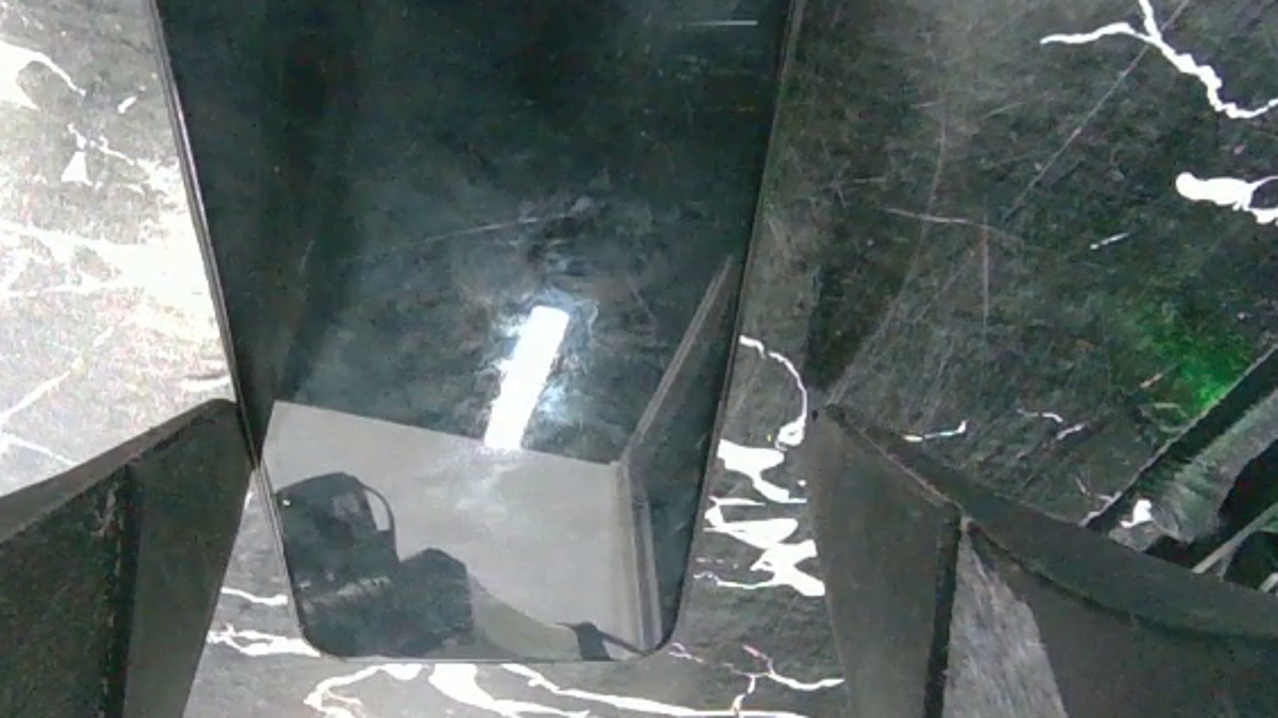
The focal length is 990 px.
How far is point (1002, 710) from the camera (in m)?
0.083
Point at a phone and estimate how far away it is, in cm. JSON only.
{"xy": [476, 7], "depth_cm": 11.0}
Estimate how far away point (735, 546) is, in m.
0.183
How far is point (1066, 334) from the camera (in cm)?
15.0
